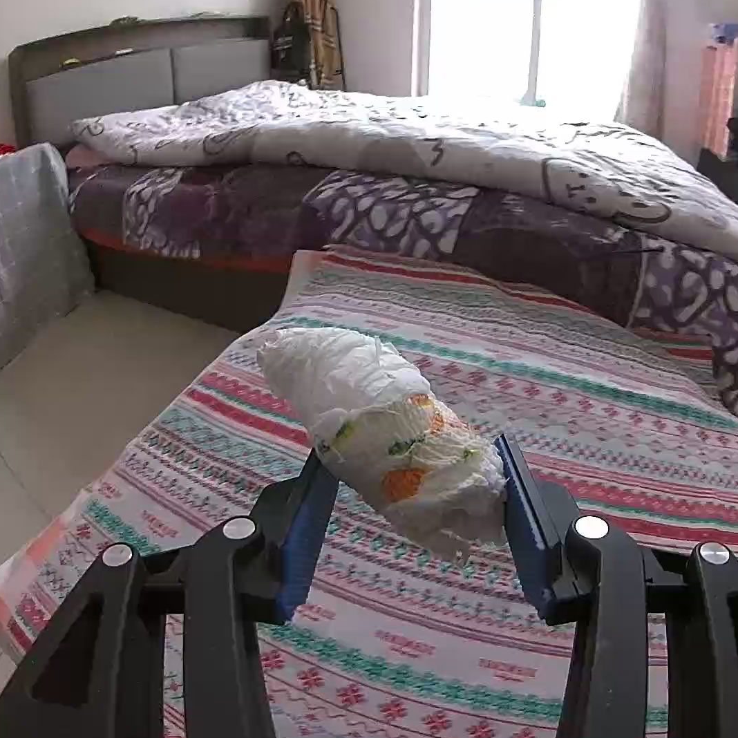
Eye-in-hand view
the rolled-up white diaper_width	3.1 cm.
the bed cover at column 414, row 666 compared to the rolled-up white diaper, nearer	The rolled-up white diaper.
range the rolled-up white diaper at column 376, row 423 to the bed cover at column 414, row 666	22.4 cm.
